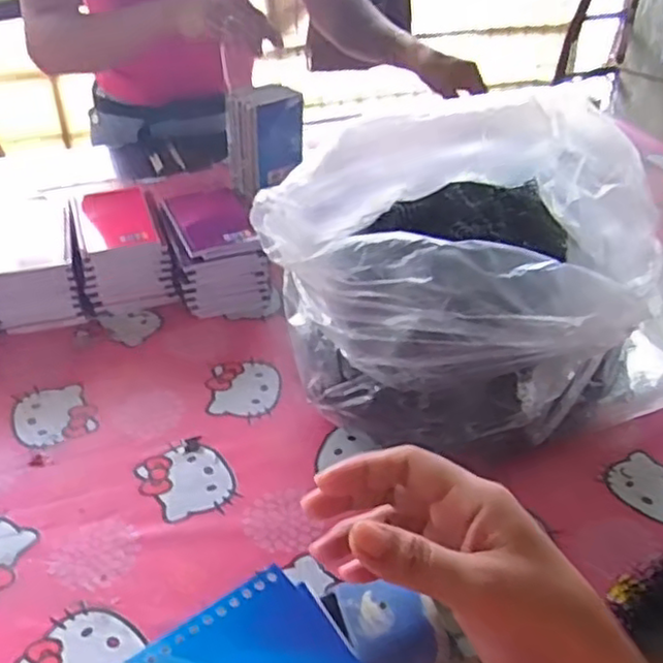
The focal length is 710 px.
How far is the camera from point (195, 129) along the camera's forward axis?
1150mm

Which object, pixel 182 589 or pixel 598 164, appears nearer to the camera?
pixel 182 589

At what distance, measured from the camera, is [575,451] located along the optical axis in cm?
63.4

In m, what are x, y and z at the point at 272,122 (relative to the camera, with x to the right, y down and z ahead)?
(-0.083, -0.287, 0.985)

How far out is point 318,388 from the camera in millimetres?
642

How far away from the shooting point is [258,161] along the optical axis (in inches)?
39.53

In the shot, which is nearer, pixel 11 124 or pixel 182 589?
pixel 182 589

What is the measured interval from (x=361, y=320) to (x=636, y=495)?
0.917 feet

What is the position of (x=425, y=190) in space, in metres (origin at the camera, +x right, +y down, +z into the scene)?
(0.088, -0.131, 0.668)

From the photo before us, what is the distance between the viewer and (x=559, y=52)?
2155mm

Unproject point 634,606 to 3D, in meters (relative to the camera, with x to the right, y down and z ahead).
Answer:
(0.219, 0.199, 0.508)

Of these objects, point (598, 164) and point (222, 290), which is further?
point (222, 290)

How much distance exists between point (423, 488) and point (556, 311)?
32.2 cm

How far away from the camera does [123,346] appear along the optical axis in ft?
2.45

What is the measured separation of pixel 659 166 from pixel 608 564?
2.861 feet

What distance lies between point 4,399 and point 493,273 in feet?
1.54

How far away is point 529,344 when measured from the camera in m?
0.55

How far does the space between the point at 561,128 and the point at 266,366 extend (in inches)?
14.69

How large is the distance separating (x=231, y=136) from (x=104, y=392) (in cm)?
47.0

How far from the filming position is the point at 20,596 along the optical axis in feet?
1.67

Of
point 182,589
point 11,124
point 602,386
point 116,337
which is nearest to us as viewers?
point 182,589

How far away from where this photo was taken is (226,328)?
2.561 feet

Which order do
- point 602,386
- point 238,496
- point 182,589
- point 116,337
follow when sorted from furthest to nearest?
point 116,337, point 602,386, point 238,496, point 182,589
